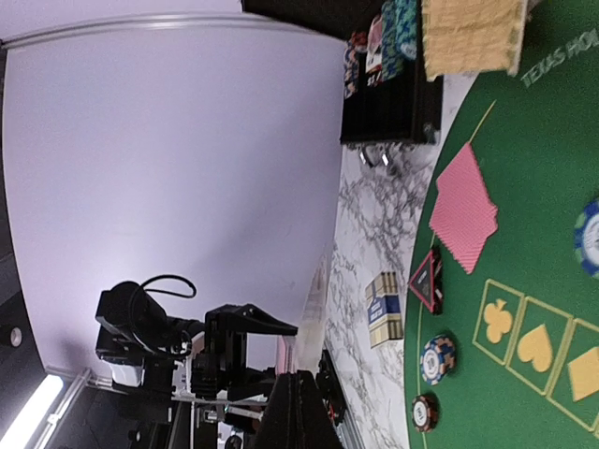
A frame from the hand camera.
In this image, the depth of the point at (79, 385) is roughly 74.5 centimeters.
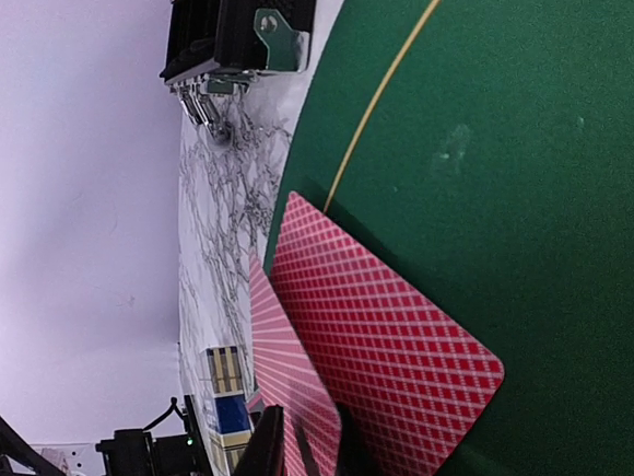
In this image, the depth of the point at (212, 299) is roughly 30.2 centimeters.
